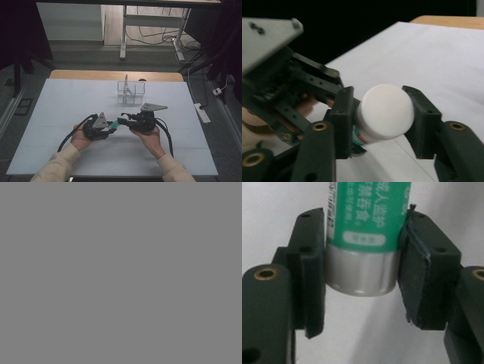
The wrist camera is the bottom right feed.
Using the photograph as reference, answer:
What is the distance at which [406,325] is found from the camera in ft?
0.511

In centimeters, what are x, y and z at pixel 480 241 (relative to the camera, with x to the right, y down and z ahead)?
(7.2, -1.9, 17.6)

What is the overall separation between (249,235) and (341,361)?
0.108 metres

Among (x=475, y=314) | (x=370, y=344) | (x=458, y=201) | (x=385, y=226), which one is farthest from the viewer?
(x=458, y=201)

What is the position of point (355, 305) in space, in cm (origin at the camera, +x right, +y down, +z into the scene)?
(-0.4, 1.8, 16.3)

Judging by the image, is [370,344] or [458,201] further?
[458,201]

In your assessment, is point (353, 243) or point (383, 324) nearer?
point (353, 243)

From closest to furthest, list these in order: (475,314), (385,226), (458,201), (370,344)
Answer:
(475,314) → (385,226) → (370,344) → (458,201)

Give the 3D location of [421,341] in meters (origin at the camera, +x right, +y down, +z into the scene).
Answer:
(0.030, 0.036, 0.152)

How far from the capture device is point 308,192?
0.202 metres

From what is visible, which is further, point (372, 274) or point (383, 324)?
point (383, 324)

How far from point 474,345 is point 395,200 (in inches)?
1.91

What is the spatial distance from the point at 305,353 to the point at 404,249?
0.087m

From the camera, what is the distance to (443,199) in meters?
0.192

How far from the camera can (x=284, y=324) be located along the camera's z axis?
2.39 inches

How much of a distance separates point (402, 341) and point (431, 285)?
0.074 metres

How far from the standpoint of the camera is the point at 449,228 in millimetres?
181

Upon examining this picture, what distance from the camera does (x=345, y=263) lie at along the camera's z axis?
0.322ft

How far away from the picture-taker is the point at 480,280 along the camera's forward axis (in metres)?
0.080

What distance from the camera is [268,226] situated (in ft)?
0.629

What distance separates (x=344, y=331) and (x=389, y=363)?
0.029 m

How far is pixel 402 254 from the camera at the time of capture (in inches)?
3.99

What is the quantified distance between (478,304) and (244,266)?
152 millimetres
